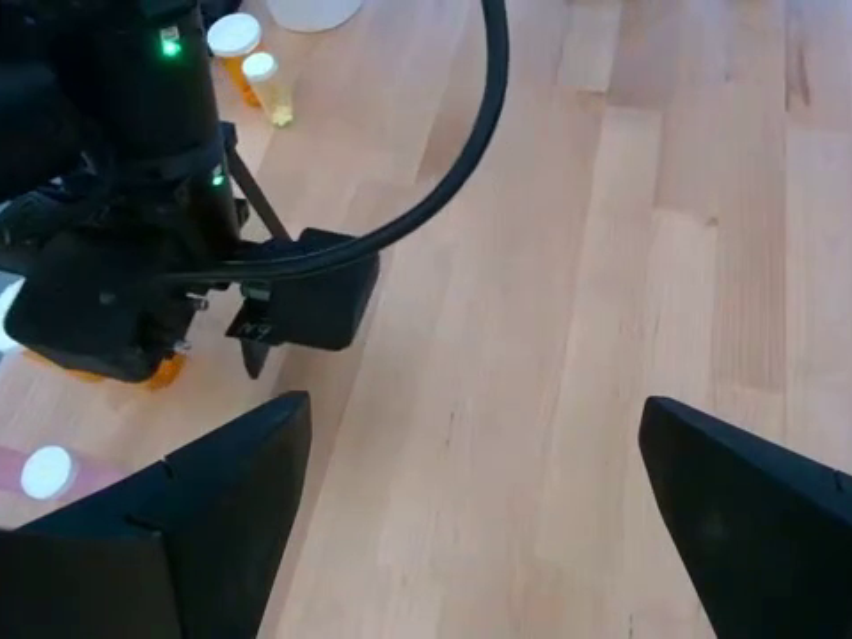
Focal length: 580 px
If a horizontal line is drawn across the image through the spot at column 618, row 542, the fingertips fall above it.
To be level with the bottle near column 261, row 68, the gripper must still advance 16.2 in.
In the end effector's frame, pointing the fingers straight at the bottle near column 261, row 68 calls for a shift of 5.7 in left and 3.7 in up.
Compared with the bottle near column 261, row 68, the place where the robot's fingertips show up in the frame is lower.
